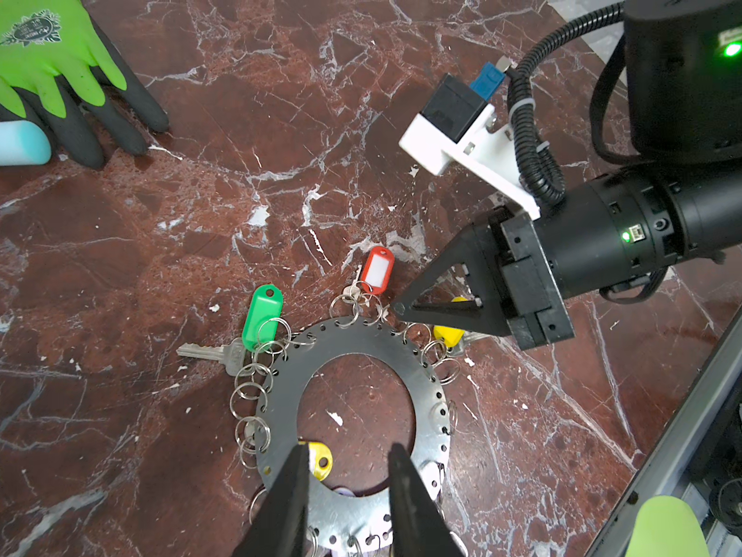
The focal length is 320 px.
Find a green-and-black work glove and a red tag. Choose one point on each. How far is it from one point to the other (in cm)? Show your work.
Green-and-black work glove: pixel (36, 57), depth ≈ 24.1 cm
Red tag: pixel (379, 265), depth ≈ 25.9 cm
Offset across the image ≈ 30.0 cm
Depth offset = 25.9 - 24.1 = 1.8 cm
Distance = sqrt(offset across the image^2 + depth offset^2) = sqrt(30.0^2 + 1.8^2) = 30.1 cm
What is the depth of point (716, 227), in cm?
14.7
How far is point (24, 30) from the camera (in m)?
0.250
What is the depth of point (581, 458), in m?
0.257
